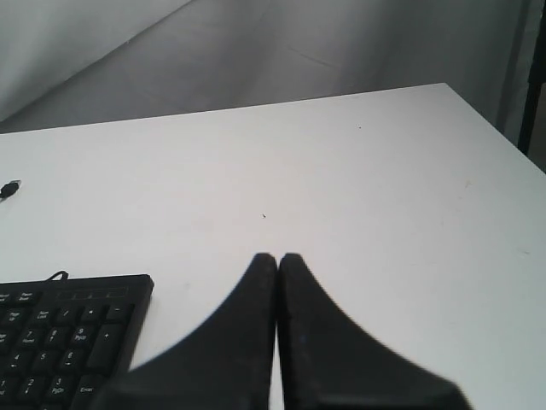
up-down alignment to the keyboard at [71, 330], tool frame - Down: 120 mm.
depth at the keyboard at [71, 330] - 291 mm.
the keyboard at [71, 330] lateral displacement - Left: 138 mm.
